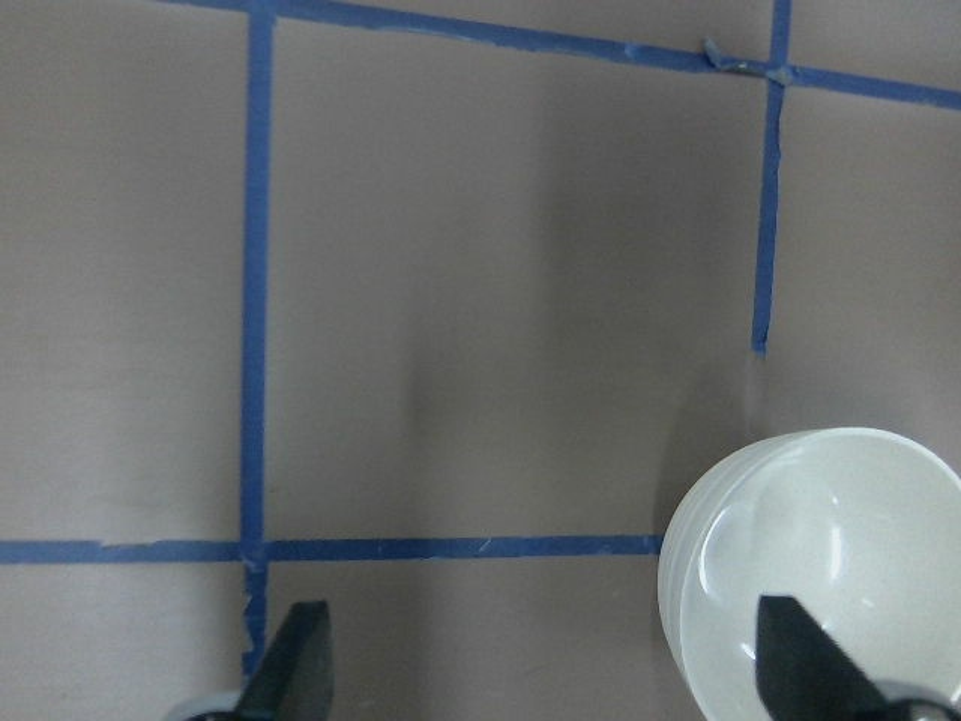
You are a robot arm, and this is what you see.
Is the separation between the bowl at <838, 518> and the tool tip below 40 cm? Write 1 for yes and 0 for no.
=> 1
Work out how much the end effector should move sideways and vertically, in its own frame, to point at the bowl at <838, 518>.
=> 16.9 cm right and 4.5 cm down
